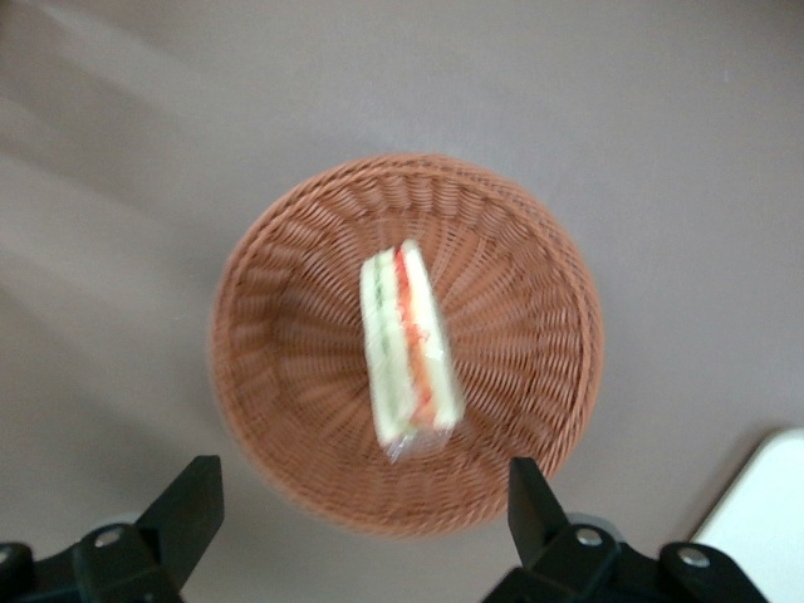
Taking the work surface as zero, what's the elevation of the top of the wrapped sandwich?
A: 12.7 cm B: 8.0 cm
A
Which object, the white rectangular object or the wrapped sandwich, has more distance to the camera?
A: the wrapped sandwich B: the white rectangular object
B
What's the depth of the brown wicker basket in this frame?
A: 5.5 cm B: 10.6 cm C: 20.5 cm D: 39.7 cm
D
